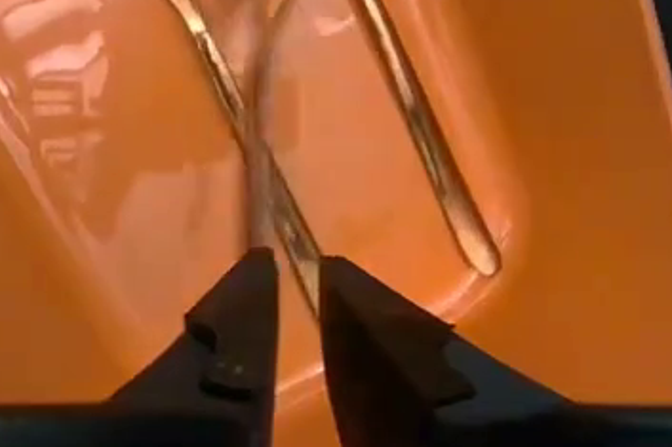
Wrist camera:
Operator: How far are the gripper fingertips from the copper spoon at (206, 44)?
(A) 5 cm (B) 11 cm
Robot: B
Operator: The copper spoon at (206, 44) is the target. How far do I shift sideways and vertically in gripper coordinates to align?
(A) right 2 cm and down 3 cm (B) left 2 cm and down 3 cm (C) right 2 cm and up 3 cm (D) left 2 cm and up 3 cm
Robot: D
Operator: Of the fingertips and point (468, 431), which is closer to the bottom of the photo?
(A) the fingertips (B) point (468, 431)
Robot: B
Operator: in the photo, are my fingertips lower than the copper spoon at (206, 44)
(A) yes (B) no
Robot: A
